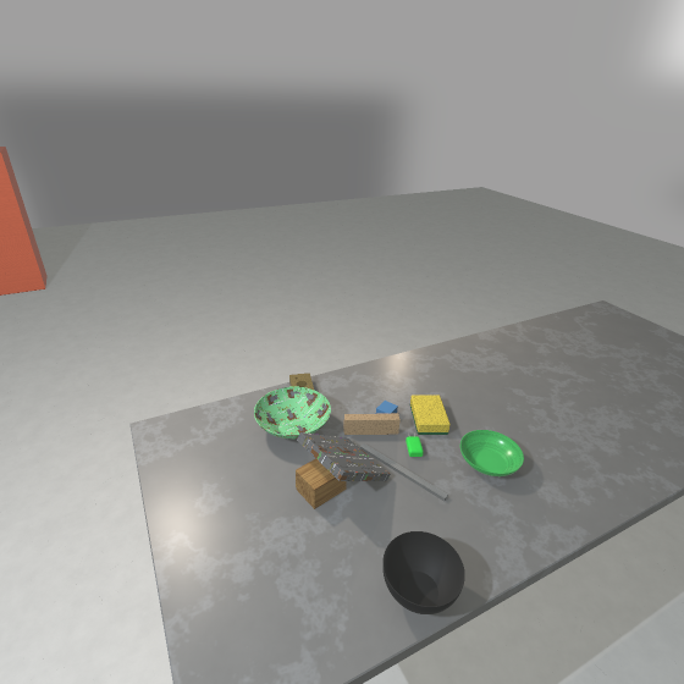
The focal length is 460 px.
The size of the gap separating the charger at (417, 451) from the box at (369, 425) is 0.02 m.
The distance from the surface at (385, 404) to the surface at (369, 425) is 0.09 m.
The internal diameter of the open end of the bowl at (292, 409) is 0.16 m.
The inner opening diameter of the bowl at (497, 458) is 0.12 m.
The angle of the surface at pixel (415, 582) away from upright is 90 deg.
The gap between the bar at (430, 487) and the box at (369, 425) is 0.03 m.
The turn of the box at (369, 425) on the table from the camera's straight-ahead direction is 86 deg.
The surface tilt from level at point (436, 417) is 0 deg.
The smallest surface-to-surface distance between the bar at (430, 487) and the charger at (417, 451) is 0.04 m.
